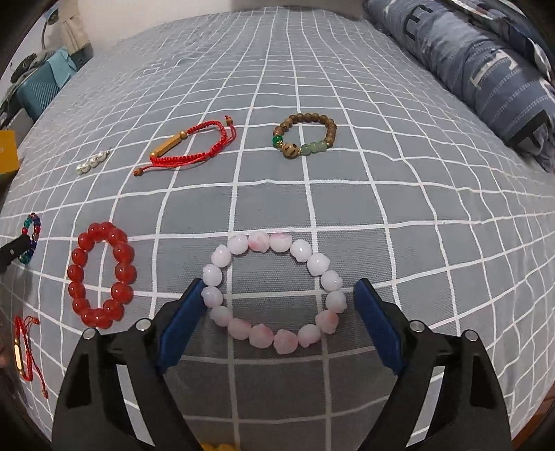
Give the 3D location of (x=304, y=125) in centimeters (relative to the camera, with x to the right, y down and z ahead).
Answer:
(2.0, -9.2, 18.0)

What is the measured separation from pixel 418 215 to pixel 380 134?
0.313 ft

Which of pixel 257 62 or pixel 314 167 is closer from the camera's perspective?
pixel 314 167

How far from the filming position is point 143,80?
0.29m

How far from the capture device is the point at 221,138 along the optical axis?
15.8 cm

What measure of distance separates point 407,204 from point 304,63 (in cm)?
32.6

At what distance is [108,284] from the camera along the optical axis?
0.338 ft

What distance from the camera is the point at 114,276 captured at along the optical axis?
0.348ft

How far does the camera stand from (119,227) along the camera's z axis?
0.12 m

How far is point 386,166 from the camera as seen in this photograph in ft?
0.52

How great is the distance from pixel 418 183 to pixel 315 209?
0.10 meters

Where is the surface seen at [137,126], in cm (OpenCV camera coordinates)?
(-17.4, -11.9, 19.0)

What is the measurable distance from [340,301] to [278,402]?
6.4 cm

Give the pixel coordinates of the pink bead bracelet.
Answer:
[274,295]

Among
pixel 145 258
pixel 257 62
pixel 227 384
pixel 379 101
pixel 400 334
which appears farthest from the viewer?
pixel 257 62

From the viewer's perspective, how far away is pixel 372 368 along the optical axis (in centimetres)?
9.0

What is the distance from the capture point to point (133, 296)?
0.10 m

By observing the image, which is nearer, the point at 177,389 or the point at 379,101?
the point at 177,389
